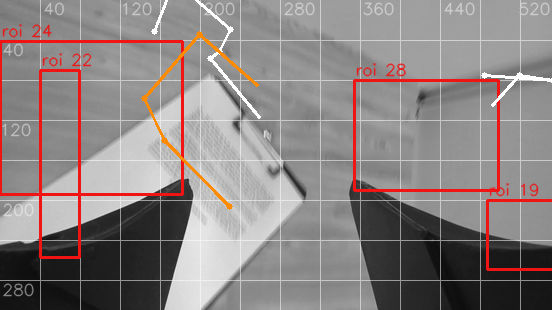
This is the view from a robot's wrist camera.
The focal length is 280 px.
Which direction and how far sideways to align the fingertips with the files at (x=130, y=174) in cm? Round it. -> Left 16 cm.
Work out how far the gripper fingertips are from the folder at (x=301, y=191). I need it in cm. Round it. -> About 28 cm.
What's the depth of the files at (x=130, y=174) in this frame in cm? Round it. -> About 31 cm.
